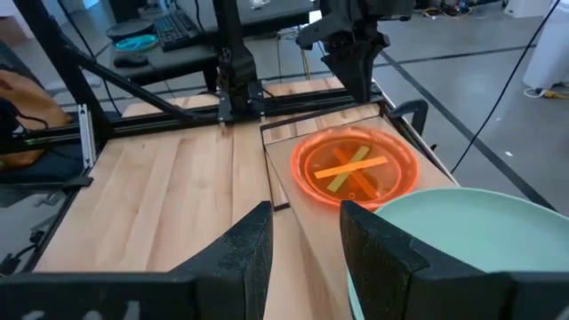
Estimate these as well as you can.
[request] Say which is nearer to the lens: point x=144, y=212 or point x=415, y=82.
[reply] point x=144, y=212
[request] Which one is closer to the lens, point x=293, y=151 or point x=421, y=75, in this image?
[reply] point x=293, y=151
[request] Using depth, how far is point x=421, y=75 from point x=415, y=82 (centimetres)?
[reply] 16.5
[request] What is the depth value of point x=320, y=168 (centimetres)?
[reply] 38.8
[request] Could you tell me how far apart point x=144, y=212 and point x=280, y=285 really are (centimetres)?
[reply] 30.7
[request] Where along the depth axis is point x=285, y=228, counting from the camera (centimetres)?
[reply] 50.3
